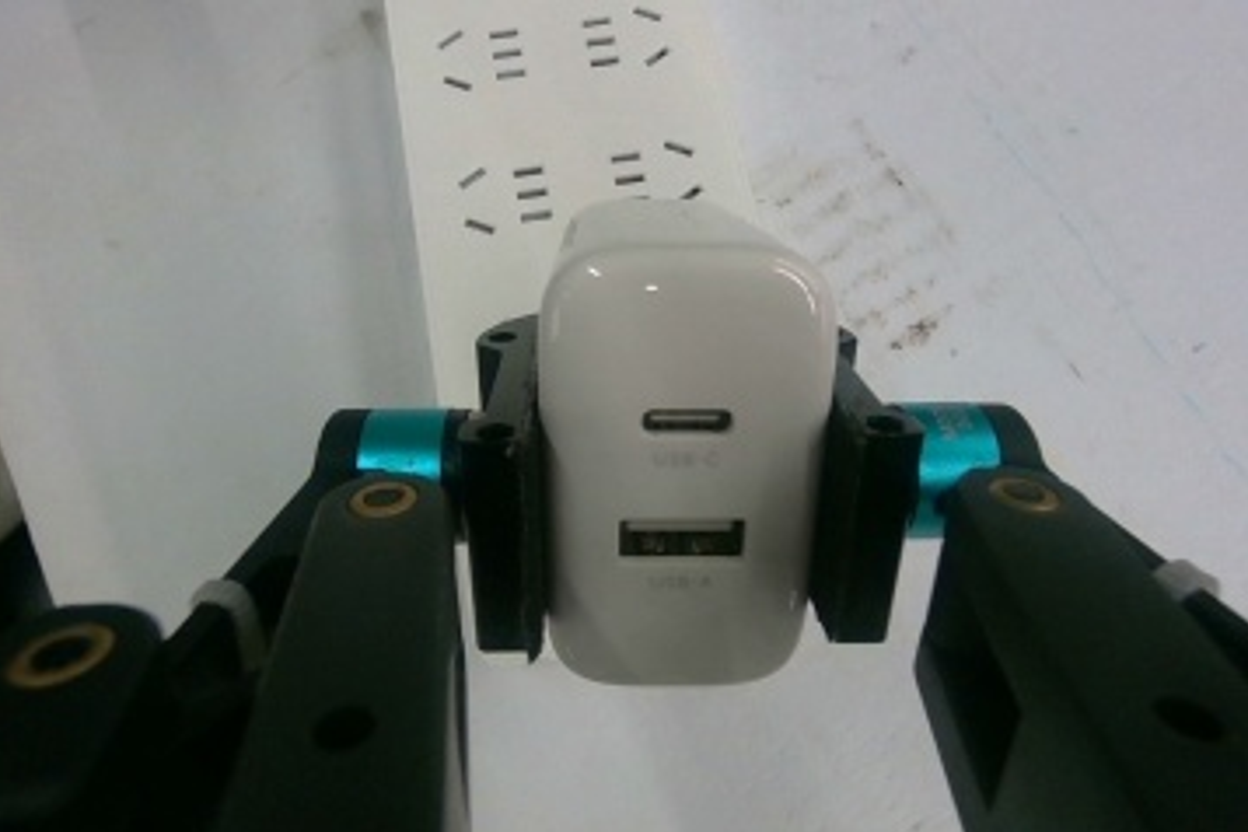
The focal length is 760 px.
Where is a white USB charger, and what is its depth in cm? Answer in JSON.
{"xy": [686, 473], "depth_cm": 8.4}
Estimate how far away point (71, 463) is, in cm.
20.0
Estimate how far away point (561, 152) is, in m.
0.194
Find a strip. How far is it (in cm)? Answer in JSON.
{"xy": [557, 120], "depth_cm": 19.7}
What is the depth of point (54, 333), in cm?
20.8
